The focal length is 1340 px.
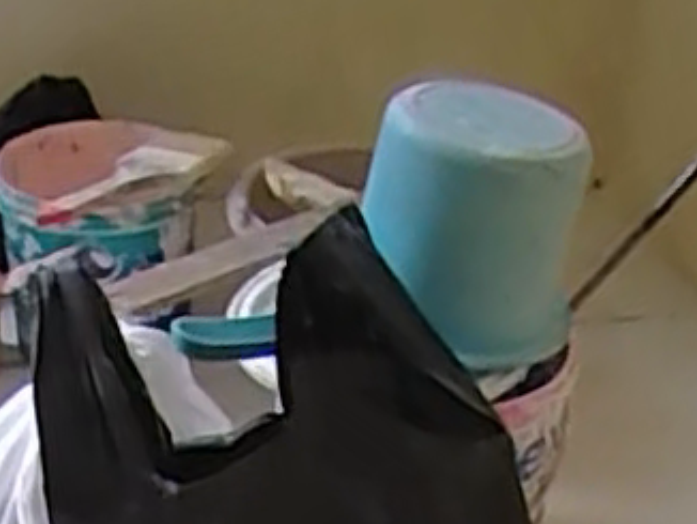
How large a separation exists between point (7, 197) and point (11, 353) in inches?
6.35

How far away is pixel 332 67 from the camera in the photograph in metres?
1.28

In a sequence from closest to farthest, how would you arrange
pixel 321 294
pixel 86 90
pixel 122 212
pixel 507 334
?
1. pixel 321 294
2. pixel 507 334
3. pixel 122 212
4. pixel 86 90

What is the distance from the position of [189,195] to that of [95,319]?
43.9cm

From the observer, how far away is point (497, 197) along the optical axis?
69.8 cm

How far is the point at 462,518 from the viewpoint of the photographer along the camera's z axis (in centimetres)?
61.7

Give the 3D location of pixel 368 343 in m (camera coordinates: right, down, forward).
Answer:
(0.009, 0.037, 0.612)

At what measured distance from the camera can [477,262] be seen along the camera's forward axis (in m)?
0.71

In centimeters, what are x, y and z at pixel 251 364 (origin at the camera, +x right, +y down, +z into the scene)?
(-5.2, 5.5, 71.7)

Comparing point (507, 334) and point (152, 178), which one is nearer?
point (507, 334)

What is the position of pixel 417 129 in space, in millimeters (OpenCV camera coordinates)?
(38, -72, 736)

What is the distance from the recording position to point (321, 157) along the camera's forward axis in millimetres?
1101

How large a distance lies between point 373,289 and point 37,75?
56.2 centimetres

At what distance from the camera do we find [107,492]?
1.838ft

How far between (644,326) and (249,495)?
2.210 feet

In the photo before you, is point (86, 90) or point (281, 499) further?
point (86, 90)

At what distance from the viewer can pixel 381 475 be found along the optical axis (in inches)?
23.63

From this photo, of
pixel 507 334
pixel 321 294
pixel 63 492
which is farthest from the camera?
pixel 507 334

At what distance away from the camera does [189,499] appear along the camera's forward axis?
0.57 meters

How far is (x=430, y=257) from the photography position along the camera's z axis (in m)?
0.72

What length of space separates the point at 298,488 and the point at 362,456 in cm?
3.2

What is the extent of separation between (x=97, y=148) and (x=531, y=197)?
0.52 meters

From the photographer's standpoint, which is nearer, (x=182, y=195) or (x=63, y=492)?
(x=63, y=492)
